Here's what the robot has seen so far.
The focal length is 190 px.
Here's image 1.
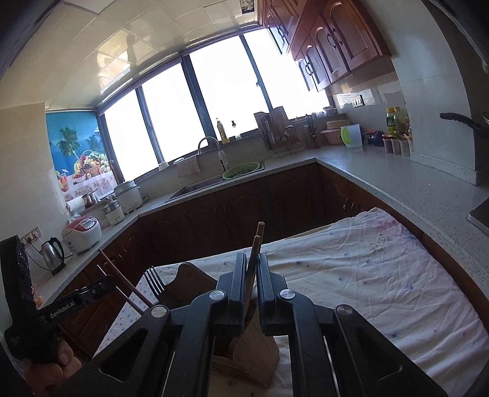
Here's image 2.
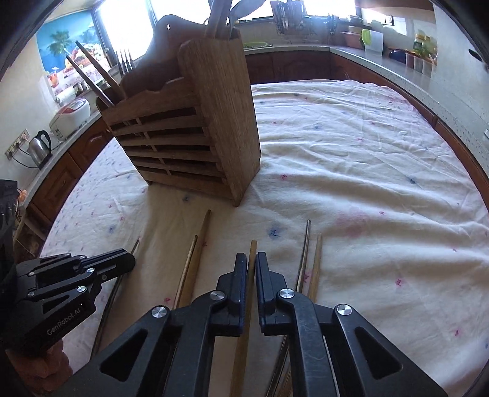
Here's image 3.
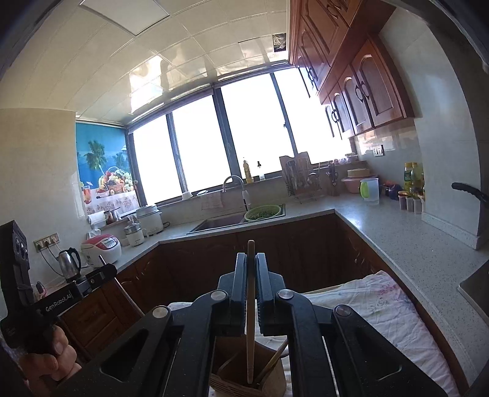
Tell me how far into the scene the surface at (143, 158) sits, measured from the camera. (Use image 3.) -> 2.1 meters
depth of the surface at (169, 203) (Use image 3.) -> 2.1 meters
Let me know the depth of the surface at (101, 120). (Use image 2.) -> 0.8 meters
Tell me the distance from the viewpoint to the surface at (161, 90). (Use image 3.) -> 1.6 meters
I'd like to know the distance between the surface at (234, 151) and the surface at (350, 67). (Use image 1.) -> 1.2 meters
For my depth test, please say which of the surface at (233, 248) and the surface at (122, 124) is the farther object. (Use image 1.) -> The surface at (122, 124)
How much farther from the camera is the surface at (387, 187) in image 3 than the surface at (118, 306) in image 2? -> 1.0 meters
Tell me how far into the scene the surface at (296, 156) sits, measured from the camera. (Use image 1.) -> 1.4 meters
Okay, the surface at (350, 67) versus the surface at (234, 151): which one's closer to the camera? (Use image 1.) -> The surface at (350, 67)
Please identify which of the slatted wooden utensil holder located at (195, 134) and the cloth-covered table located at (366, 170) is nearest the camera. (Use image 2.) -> The slatted wooden utensil holder
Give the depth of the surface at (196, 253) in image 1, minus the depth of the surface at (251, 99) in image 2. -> 1.3 meters
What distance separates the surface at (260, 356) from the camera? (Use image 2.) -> 0.1 meters
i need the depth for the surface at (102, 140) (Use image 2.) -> 0.9 meters
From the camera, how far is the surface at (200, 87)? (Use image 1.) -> 1.6 meters
